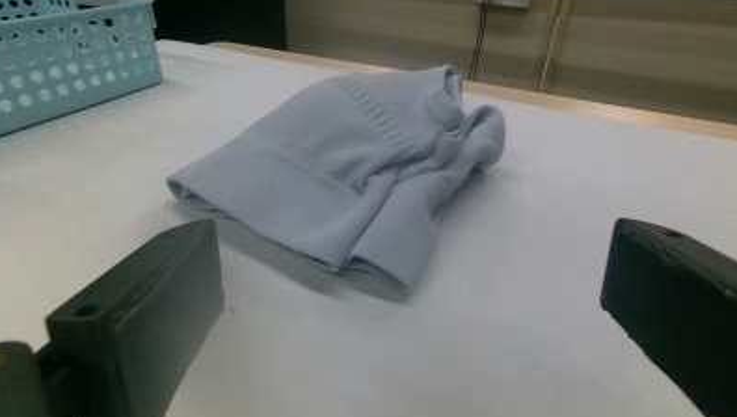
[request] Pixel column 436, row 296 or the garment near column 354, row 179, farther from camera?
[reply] Seen from the camera, of pixel column 436, row 296 and the garment near column 354, row 179 the further one is the garment near column 354, row 179.
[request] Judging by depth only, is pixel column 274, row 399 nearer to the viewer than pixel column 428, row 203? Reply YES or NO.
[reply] YES
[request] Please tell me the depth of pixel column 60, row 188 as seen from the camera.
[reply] In this image, the depth of pixel column 60, row 188 is roughly 0.277 m.
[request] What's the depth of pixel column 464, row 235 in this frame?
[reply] The range from the camera to pixel column 464, row 235 is 0.234 m.
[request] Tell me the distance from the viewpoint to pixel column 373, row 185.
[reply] Judging by eye, pixel column 373, row 185 is 0.223 m from the camera.
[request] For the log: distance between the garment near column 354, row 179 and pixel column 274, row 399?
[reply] The Euclidean distance from the garment near column 354, row 179 to pixel column 274, row 399 measures 0.121 m.
